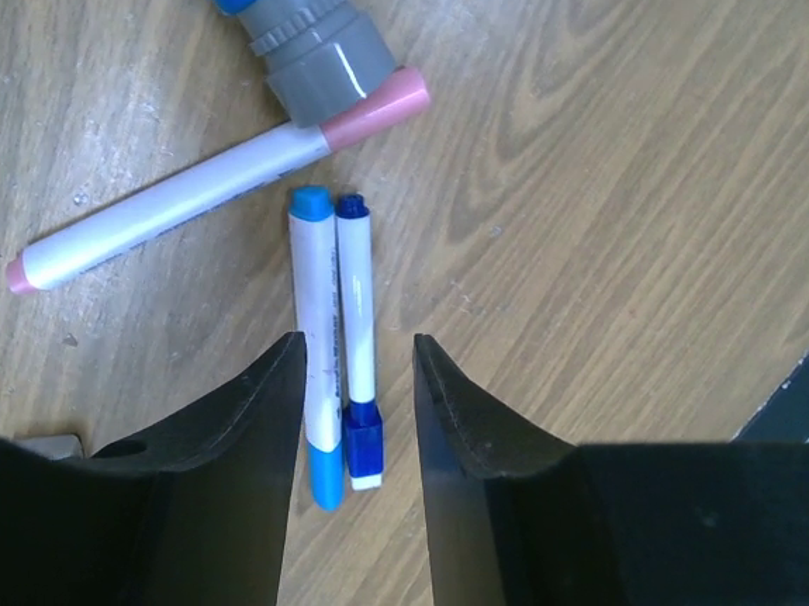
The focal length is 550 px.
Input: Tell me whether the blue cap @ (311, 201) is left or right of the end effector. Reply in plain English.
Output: With the gripper as reference, the blue cap @ (311, 201) sits to the left.
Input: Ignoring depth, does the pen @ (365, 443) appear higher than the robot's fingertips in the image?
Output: No.
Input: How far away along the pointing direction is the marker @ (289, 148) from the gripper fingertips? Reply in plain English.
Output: Counting only the direction the gripper points, the marker @ (289, 148) is ahead of the jaw tips by 3.8 centimetres.
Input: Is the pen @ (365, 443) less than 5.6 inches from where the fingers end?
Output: Yes
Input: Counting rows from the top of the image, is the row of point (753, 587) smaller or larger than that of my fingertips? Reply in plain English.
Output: The row number is larger for point (753, 587).
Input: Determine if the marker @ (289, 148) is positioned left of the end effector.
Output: Yes
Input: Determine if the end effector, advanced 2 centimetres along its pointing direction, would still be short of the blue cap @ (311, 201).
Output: Yes
